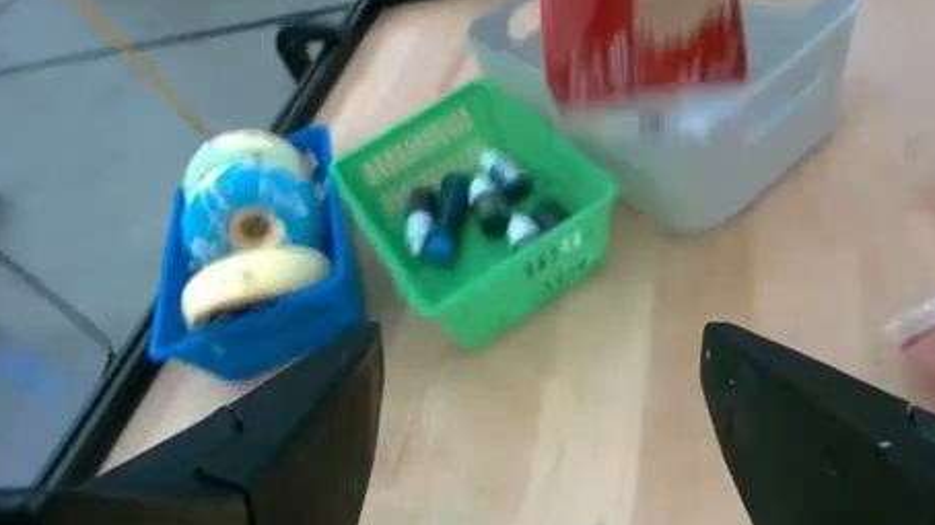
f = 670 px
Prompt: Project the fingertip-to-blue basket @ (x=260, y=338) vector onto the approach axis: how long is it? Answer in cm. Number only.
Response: 22.0

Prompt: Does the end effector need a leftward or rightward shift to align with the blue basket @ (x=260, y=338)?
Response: left

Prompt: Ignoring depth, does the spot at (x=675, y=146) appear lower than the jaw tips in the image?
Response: no

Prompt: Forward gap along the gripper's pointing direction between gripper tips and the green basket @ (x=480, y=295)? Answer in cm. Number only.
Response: 18.9

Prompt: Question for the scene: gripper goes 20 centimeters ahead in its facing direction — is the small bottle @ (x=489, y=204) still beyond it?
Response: yes

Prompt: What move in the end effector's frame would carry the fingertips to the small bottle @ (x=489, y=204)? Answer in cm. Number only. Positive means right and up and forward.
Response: (-0.5, -6.6, 28.1)

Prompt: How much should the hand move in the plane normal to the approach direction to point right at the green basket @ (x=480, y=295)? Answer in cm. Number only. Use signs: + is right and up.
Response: (-1.0, -8.2)

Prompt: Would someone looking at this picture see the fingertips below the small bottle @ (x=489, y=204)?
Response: yes

